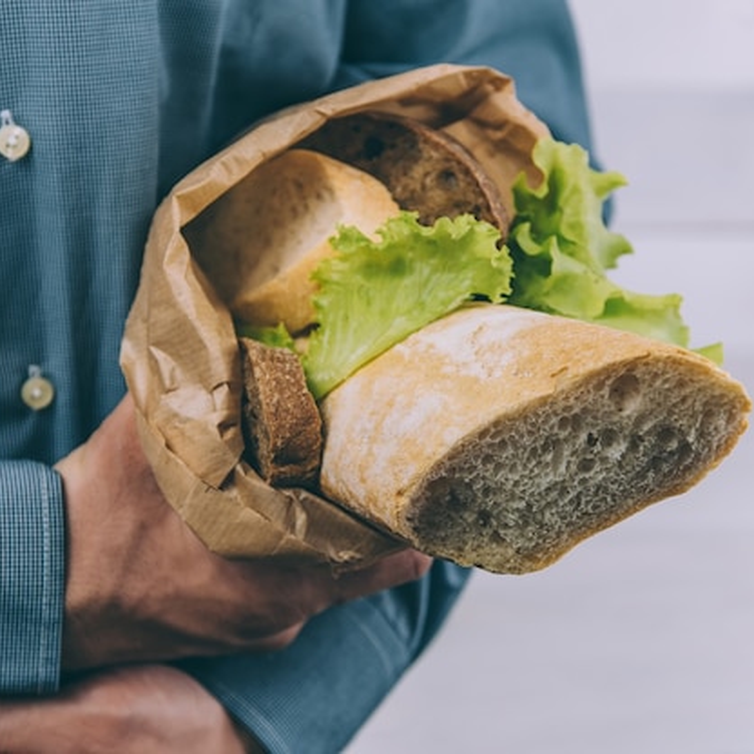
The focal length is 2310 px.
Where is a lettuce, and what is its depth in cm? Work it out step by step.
Position in the image: (580, 251)
Endpoints: (533, 149), (715, 359)
Apparent size = sqrt((715 - 533)^2 + (359 - 149)^2) = 278 px
Actual size: about 8.8 cm
Distance = focal length * actual size / apparent size = 2310 * 8.8 / 278 = 73.1 cm
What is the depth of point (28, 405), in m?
0.776
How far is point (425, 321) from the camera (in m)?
0.685
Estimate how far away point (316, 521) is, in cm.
68.4
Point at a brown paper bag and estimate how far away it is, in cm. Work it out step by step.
Position in the image: (205, 338)
Endpoints: (176, 508), (419, 69)
Apparent size = sqrt((419 - 176)^2 + (508 - 69)^2) = 502 px
Actual size: about 15.0 cm
Distance = focal length * actual size / apparent size = 2310 * 15.0 / 502 = 69.0 cm
